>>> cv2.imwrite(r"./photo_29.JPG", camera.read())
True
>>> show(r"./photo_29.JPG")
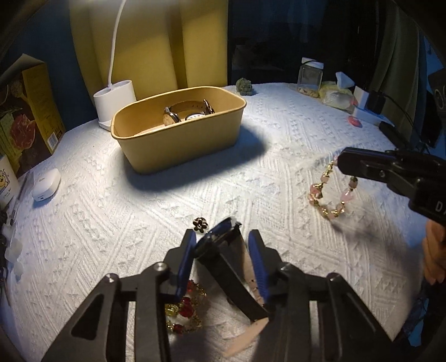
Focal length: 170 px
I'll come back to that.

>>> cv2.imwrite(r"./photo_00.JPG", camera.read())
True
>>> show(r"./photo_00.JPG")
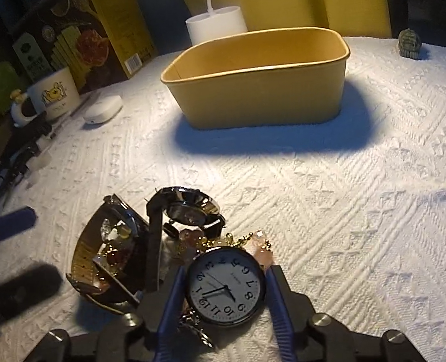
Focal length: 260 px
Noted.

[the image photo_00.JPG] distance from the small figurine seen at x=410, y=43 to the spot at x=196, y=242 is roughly 35.8 cm
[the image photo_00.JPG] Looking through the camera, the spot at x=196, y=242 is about 12.6 cm away.
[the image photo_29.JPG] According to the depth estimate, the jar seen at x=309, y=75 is 34.7 cm from the camera.
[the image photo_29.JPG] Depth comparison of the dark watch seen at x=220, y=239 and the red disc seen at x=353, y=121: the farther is the red disc.
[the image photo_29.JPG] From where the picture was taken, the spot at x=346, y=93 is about 30.2 cm away.
